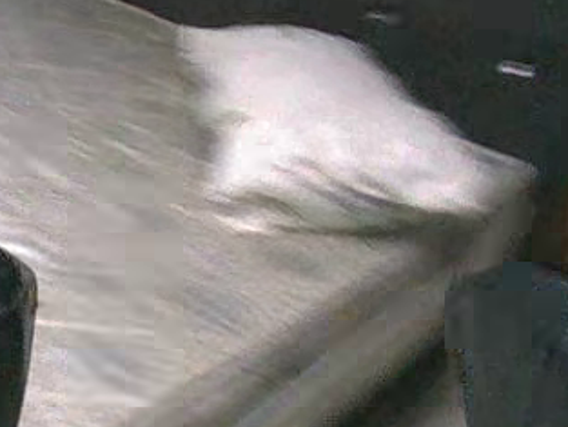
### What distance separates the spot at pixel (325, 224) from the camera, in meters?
It's roughly 0.964m from the lens.

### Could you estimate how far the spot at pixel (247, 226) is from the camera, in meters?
0.945m from the camera.

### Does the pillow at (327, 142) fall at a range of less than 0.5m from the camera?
no

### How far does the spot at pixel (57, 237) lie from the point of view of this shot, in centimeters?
Around 82.4cm.

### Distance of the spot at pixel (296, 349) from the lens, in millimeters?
It's roughly 776mm from the lens.

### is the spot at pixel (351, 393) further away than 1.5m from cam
no

